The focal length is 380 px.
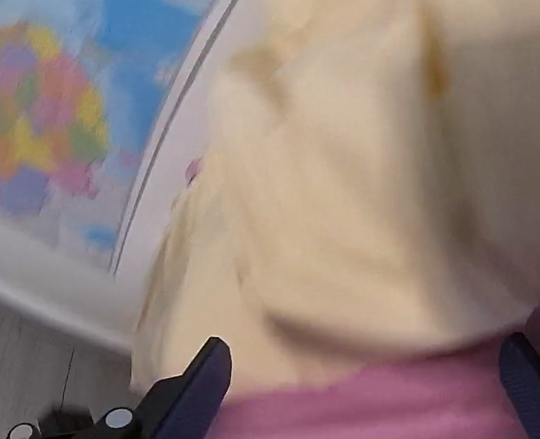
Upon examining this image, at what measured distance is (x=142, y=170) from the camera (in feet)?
1.845

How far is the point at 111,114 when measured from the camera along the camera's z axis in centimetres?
47.7

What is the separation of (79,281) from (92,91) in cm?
68.7

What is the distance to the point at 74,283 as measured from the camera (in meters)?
0.984

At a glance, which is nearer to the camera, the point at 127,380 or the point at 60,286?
the point at 60,286

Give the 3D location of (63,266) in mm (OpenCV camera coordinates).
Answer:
(-563, 115, 913)

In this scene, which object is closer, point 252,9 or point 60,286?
point 252,9

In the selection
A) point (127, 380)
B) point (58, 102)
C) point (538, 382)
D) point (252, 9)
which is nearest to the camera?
point (538, 382)

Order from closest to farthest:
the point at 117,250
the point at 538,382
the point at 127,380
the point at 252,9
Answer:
the point at 538,382 < the point at 252,9 < the point at 117,250 < the point at 127,380

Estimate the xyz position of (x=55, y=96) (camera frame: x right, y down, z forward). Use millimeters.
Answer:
(-315, -169, 461)

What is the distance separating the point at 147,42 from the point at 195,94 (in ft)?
0.292

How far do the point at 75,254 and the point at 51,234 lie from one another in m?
0.083

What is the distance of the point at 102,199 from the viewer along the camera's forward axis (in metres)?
0.639

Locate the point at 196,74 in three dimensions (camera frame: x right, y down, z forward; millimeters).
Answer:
(-91, -164, 415)

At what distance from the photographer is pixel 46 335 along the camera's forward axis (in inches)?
50.97

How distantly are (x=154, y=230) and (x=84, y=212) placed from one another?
15.3 cm

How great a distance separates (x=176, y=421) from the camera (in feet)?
0.285

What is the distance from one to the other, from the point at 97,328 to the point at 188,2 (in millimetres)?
1269

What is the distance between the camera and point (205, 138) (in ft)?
1.618

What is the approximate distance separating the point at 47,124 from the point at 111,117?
0.131 meters

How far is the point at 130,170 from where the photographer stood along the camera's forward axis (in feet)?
1.856

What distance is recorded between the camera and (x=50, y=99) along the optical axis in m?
0.465

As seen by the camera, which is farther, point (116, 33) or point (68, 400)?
point (68, 400)
